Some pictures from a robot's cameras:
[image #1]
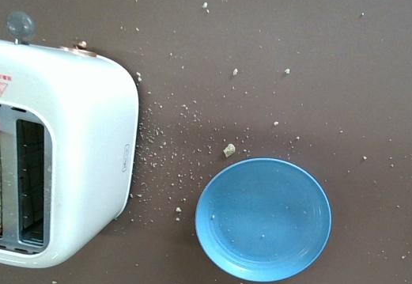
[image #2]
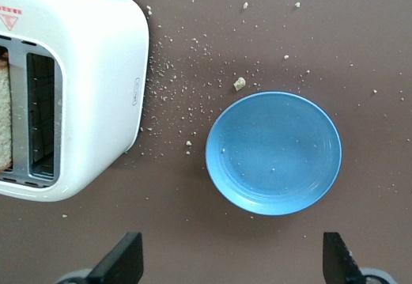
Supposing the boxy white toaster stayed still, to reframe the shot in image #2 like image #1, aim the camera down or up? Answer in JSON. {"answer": "up"}
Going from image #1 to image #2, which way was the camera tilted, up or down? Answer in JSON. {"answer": "down"}
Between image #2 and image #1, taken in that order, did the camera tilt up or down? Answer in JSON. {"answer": "up"}
